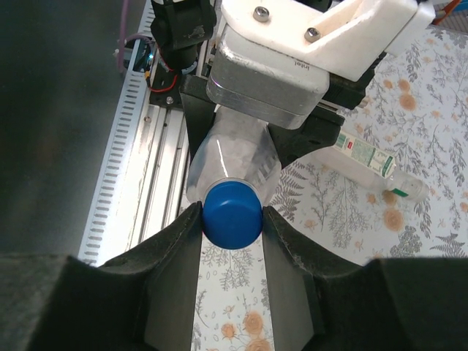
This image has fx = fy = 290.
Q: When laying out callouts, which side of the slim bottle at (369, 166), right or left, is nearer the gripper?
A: left
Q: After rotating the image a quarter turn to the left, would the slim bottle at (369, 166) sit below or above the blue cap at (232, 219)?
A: above
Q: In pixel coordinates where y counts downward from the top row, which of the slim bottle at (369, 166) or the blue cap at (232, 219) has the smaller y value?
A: the slim bottle
